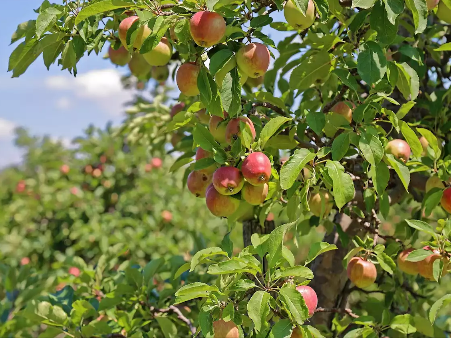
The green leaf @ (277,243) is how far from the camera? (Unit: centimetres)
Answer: 142 cm
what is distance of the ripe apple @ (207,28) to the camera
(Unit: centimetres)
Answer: 136 cm
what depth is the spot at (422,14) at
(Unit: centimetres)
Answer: 146 cm
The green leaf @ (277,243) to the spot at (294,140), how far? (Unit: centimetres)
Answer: 31 cm
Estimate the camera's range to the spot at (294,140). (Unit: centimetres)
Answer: 163 cm
